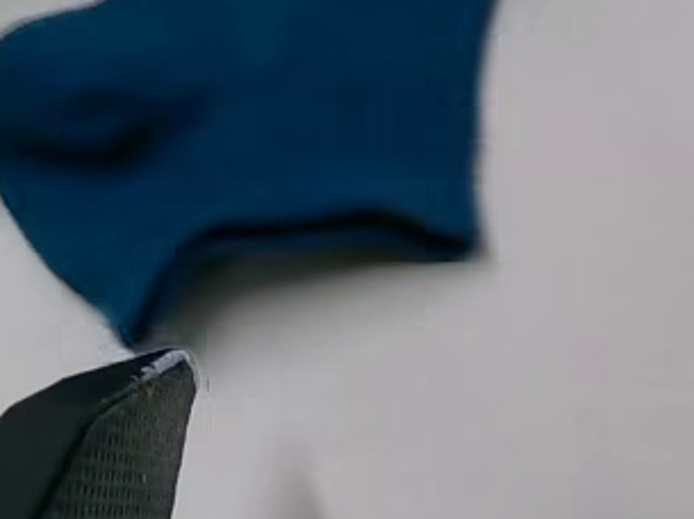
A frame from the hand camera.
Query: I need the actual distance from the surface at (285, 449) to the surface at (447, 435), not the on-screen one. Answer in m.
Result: 0.024 m
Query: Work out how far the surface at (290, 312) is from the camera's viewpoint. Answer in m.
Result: 0.149 m
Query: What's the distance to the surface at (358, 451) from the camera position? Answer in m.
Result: 0.133 m
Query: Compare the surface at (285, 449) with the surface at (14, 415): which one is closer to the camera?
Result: The surface at (14, 415)
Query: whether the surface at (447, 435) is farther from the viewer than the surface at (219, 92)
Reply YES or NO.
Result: NO
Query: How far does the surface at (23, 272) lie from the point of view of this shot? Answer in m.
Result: 0.165 m
